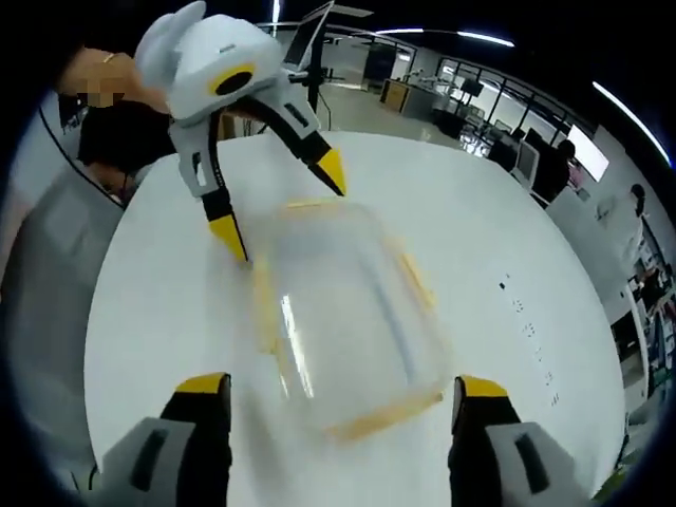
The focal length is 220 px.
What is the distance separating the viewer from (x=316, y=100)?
1.993 ft

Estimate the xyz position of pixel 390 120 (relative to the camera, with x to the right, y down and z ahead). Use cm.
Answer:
(84.0, -249.4, 303.9)

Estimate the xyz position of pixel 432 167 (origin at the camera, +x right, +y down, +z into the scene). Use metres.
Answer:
(0.220, -0.245, 0.457)

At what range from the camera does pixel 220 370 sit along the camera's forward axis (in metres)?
0.160

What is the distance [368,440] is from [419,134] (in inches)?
147.49

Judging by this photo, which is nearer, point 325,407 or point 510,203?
point 325,407

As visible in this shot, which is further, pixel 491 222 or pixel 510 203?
pixel 510 203

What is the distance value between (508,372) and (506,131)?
4.590 m

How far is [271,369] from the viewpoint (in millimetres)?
171

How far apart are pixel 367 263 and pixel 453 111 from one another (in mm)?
5143

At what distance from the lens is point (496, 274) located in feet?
0.920

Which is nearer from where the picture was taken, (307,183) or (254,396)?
(254,396)

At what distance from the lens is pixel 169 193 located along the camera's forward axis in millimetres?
285

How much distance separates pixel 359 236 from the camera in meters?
0.276

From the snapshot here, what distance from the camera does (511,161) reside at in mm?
2410

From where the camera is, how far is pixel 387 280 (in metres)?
0.243

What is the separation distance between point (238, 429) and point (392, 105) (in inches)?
205.97
